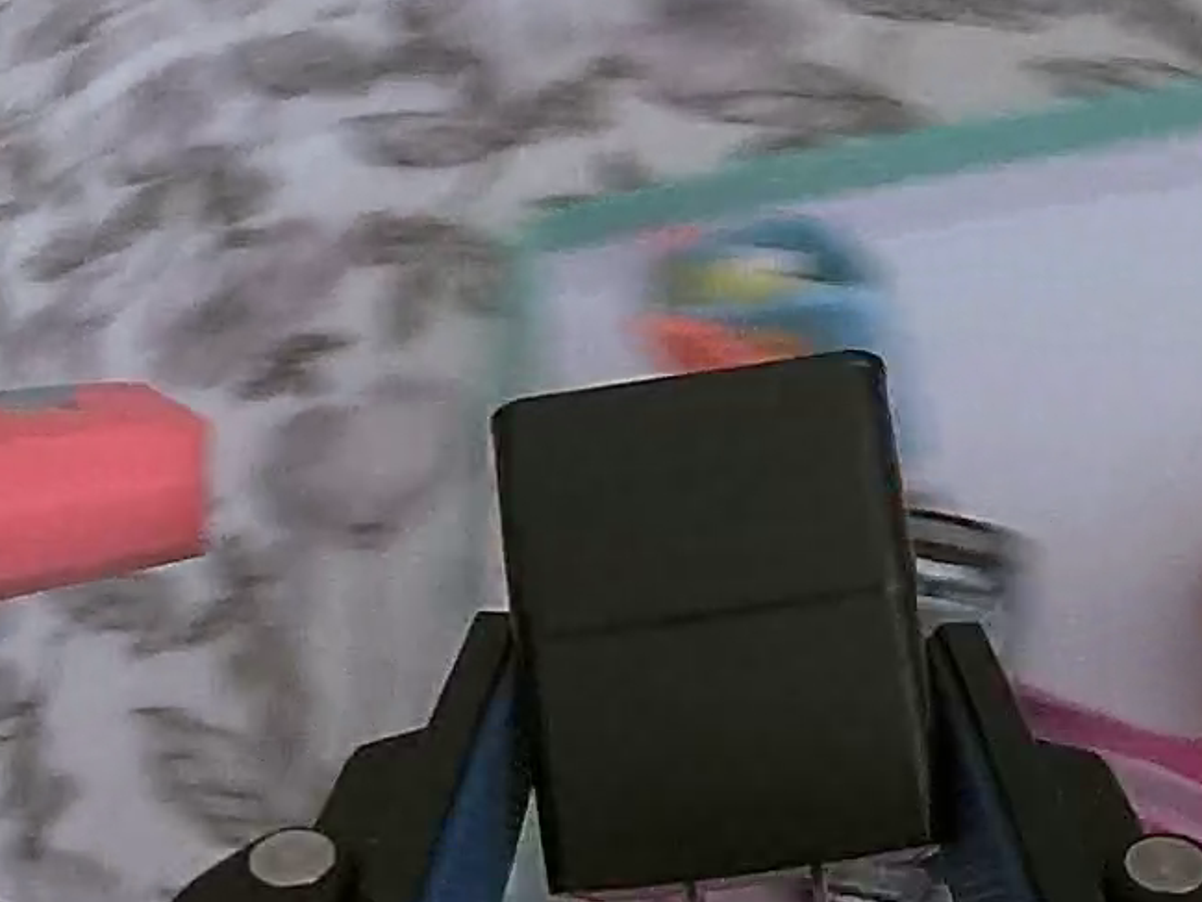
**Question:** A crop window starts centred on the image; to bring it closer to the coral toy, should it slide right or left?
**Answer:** left

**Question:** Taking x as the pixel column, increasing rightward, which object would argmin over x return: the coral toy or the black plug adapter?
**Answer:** the coral toy

